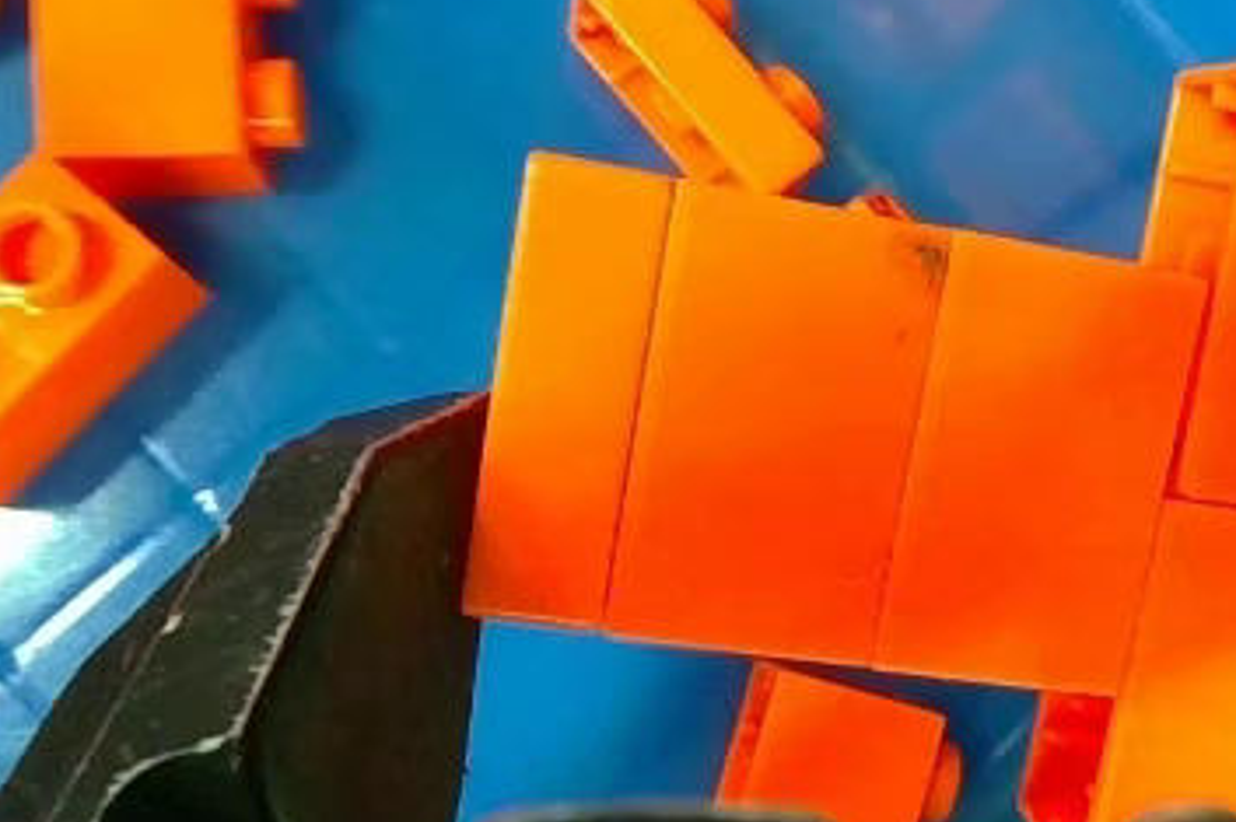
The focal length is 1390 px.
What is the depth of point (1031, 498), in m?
0.095
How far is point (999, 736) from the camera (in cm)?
15.5
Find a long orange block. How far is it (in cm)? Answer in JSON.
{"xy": [1066, 348], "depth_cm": 9.4}
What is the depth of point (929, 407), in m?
0.094
